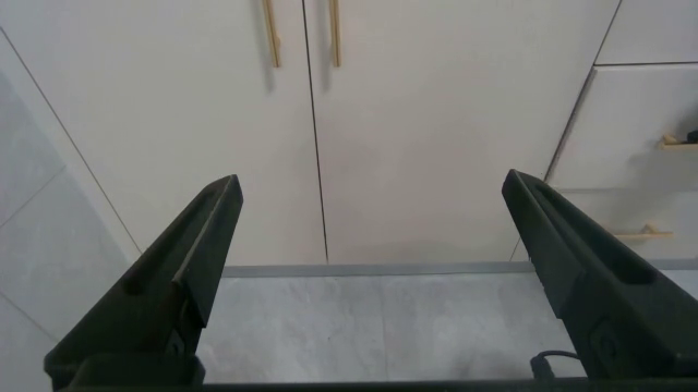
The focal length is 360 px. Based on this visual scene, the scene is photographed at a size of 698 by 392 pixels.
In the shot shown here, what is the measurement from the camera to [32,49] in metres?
0.467

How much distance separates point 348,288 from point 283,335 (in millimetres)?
182

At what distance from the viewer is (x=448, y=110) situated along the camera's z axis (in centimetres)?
53.1

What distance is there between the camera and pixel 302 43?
1.523 feet

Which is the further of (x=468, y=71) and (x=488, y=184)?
(x=488, y=184)

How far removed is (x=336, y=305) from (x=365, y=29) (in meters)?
0.583

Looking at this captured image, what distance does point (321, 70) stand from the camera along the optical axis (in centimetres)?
48.8

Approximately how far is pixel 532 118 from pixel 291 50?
372 millimetres

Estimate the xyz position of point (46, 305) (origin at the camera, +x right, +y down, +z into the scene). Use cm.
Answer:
(-49.2, 17.5, 57.6)

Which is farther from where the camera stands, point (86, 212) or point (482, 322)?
point (482, 322)

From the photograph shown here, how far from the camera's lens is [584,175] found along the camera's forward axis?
617 mm

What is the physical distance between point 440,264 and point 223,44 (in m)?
0.582

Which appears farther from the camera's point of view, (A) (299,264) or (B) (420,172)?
(A) (299,264)

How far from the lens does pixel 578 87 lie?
0.511 meters

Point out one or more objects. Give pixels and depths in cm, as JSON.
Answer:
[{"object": "double cabinet doors", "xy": [315, 131], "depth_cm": 55.2}]

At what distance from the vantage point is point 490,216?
2.219 feet

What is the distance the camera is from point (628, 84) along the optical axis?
509 mm

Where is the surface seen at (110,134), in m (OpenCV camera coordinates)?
(-0.368, -0.101, 0.550)
